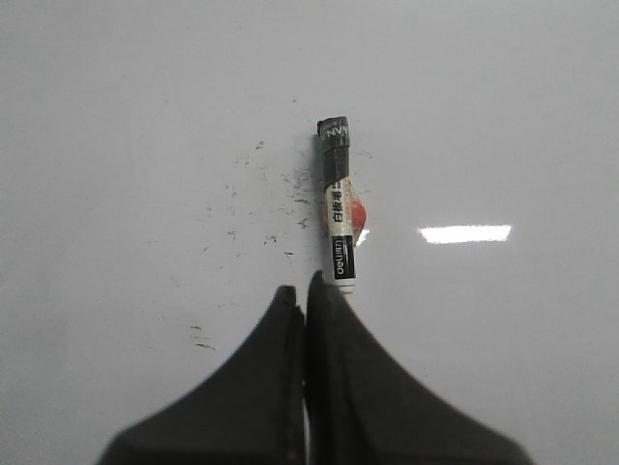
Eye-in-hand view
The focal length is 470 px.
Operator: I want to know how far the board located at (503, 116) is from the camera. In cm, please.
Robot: 34.2 cm
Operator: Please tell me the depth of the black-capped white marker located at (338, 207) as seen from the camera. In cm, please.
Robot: 30.8 cm
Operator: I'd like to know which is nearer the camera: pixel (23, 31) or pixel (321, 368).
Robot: Pixel (321, 368)
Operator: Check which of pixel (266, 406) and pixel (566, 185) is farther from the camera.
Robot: Pixel (566, 185)
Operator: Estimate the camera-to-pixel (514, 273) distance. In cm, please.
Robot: 32.8 cm
